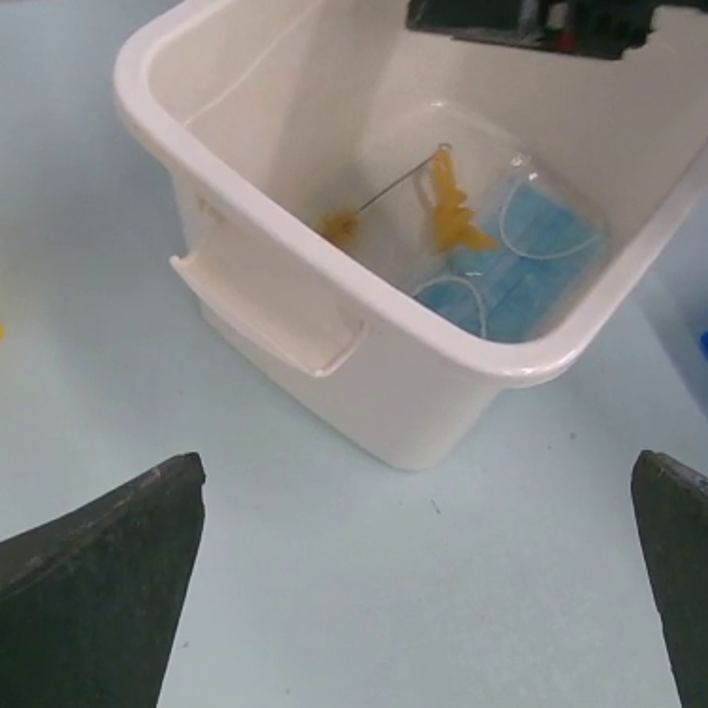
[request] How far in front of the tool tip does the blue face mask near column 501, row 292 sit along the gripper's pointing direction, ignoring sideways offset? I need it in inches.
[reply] 11.4 in ahead.
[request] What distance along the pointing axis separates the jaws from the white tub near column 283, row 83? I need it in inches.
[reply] I'd say 12.1 in.
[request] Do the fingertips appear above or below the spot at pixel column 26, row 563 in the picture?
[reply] The fingertips appear above the spot at pixel column 26, row 563 in the picture.
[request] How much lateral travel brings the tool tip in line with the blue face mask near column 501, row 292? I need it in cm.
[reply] Should be 5.5 cm to the right.
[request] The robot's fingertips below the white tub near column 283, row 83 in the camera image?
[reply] Yes.
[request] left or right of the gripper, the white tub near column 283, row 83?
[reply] From what I can see, left.
